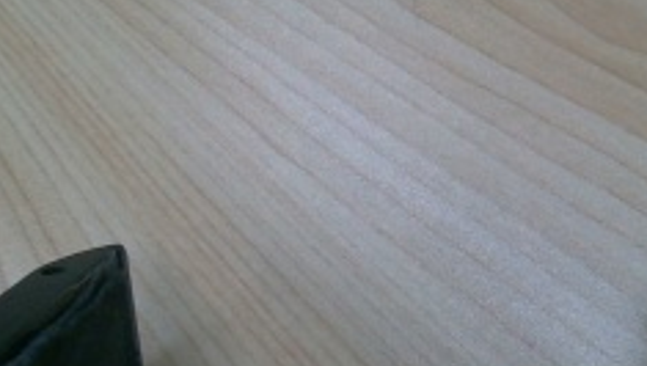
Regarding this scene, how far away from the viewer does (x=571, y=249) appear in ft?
0.337

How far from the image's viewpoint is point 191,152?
118 mm

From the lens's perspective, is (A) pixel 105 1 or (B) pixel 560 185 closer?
(B) pixel 560 185

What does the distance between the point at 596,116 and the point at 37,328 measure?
104mm

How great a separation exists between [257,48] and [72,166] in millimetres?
44

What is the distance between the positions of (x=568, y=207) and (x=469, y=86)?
0.032 meters

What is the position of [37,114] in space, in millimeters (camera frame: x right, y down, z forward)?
(-57, -14, 125)

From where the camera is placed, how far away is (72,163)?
118 mm

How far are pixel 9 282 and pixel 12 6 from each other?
0.068 meters

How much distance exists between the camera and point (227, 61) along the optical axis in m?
0.129

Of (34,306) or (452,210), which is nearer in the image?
(34,306)

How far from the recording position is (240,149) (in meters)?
0.118

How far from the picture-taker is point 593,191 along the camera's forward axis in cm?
10.8

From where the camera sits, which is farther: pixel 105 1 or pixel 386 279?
pixel 105 1

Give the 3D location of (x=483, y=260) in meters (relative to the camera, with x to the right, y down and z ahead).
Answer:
(0.028, 0.014, 0.103)

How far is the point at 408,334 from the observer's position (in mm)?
97

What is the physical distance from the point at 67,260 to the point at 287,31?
0.239ft

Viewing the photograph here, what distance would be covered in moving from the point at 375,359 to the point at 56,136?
76 millimetres

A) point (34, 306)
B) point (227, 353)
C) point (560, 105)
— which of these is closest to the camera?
point (34, 306)

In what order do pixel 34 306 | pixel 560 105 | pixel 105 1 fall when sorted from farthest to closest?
pixel 105 1 → pixel 560 105 → pixel 34 306

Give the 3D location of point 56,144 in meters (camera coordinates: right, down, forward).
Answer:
(-0.051, -0.007, 0.121)

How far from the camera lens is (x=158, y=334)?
0.329 ft

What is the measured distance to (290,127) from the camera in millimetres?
120
